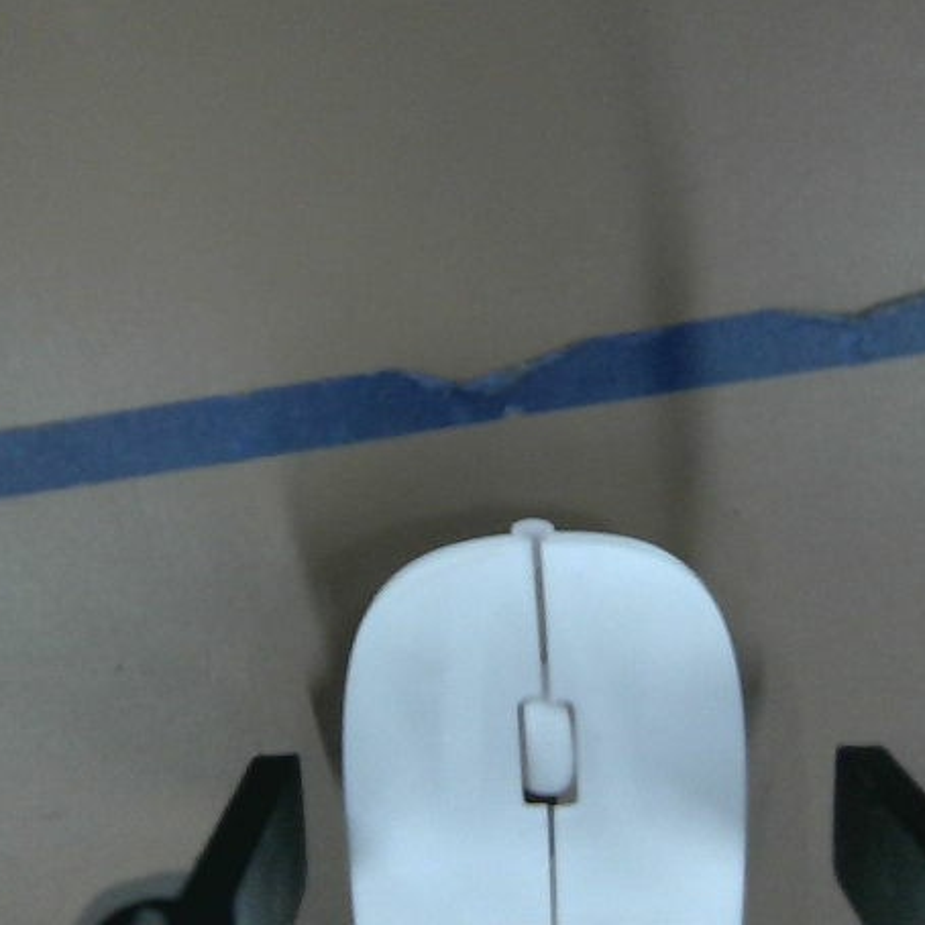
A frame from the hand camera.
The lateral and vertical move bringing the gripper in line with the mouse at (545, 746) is 0.5 centimetres to the left and 1.9 centimetres up.
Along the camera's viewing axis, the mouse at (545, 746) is 12.8 centimetres out.
